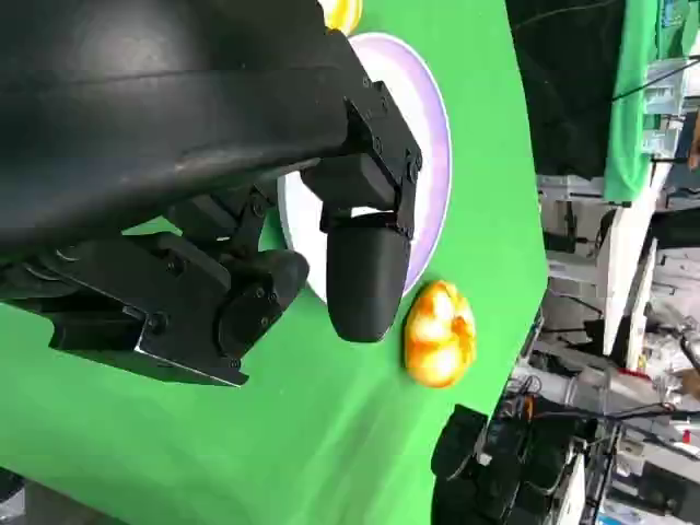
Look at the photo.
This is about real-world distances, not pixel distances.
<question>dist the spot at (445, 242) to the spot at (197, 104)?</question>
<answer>407mm.</answer>
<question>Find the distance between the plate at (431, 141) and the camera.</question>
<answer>375mm.</answer>
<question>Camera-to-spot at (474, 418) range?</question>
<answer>335mm.</answer>
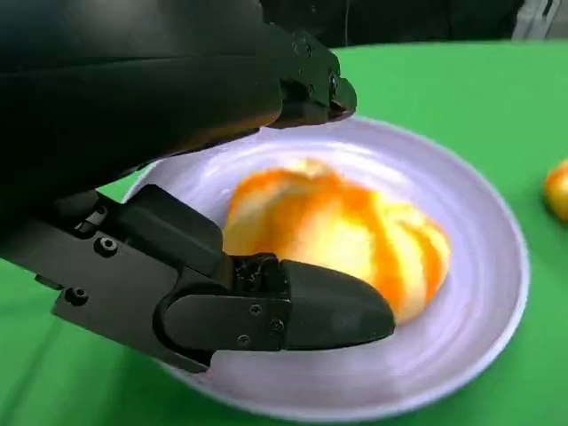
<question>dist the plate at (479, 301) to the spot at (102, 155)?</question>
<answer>157mm.</answer>
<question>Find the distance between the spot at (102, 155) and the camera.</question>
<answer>60mm.</answer>
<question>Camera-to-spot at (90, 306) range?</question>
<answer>79mm.</answer>
